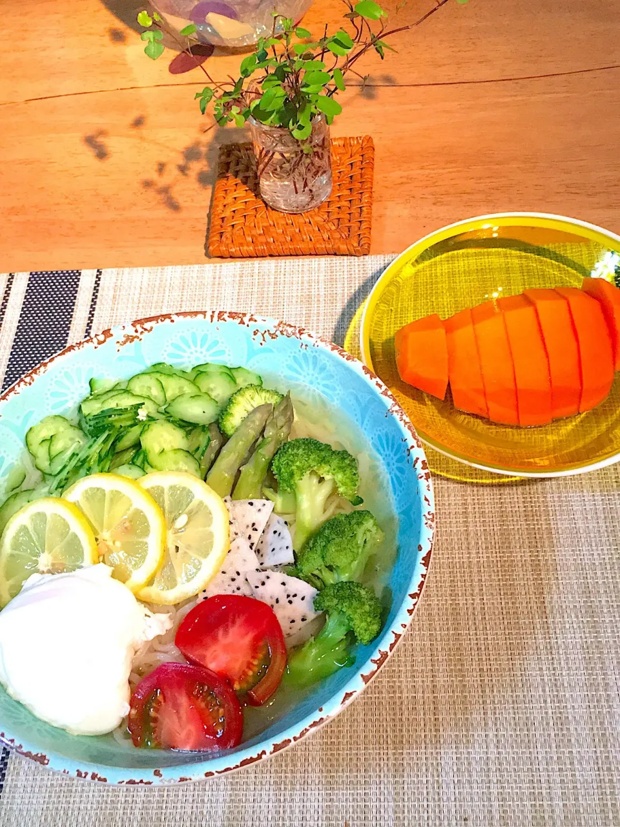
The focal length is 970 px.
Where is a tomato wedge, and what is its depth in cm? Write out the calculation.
Position in the image: (185, 711)
Opposite edges: (130, 705), (242, 715)
Size in the image = sqrt((242 - 130)^2 + (715 - 705)^2) = 112 px
Physical size: about 4.7 cm
Distance from the camera = focal length * physical size / size in the image = 970 * 4.7 / 112 = 40.7 cm
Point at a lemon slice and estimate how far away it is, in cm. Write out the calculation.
Position in the image: (186, 536)
Opposite edges: (185, 599), (188, 473)
Size in the image = sqrt((188 - 185)^2 + (599 - 473)^2) = 126 px
Physical size: about 5.6 cm
Distance from the camera = focal length * physical size / size in the image = 970 * 5.6 / 126 = 43.1 cm
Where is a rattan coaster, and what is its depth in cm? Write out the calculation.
Position in the image: (286, 228)
Opposite edges: (212, 218), (371, 198)
Size in the image = sqrt((371 - 212)^2 + (218 - 198)^2) = 160 px
Physical size: about 10.0 cm
Distance from the camera = focal length * physical size / size in the image = 970 * 10.0 / 160 = 60.6 cm
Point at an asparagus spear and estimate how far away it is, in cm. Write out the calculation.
Position in the image: (265, 451)
Opposite edges: (241, 499), (290, 398)
Size in the image = sqrt((290 - 241)^2 + (499 - 398)^2) = 112 px
Physical size: about 5.4 cm
Distance from the camera = focal length * physical size / size in the image = 970 * 5.4 / 112 = 46.8 cm
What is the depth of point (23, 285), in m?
0.60
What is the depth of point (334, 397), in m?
0.47
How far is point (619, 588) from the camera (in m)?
0.46
